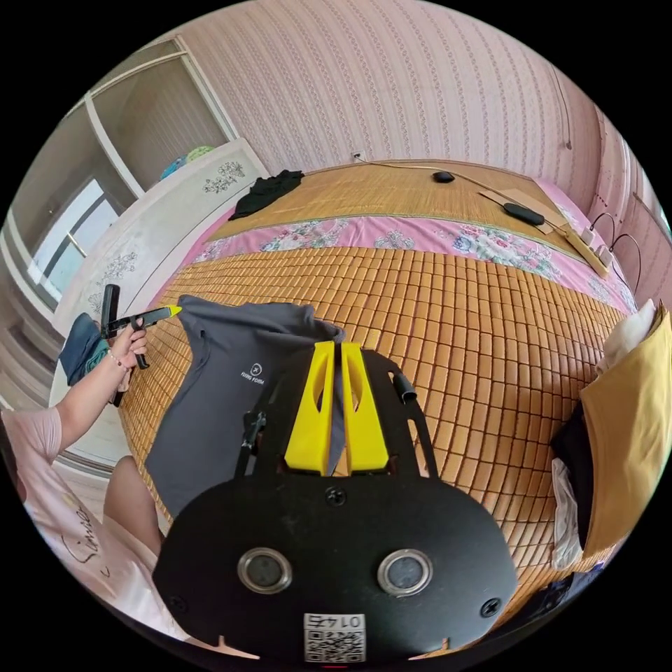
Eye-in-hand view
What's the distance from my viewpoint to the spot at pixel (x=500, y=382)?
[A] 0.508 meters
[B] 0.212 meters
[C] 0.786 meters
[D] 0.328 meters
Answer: B
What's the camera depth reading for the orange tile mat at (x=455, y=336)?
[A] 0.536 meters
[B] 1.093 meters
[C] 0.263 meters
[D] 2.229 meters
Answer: C
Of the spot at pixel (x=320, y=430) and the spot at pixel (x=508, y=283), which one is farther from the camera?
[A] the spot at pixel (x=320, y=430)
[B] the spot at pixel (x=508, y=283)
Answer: B
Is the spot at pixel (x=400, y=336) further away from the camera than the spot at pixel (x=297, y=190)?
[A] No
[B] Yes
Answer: A
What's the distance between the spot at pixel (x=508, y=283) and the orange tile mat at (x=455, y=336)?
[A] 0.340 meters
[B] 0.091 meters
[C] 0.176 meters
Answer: C
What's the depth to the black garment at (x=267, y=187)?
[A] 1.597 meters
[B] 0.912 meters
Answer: B
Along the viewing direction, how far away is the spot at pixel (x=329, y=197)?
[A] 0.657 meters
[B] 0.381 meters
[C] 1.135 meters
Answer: A
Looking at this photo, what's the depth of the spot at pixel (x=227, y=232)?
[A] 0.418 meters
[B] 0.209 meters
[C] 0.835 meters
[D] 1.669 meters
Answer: C
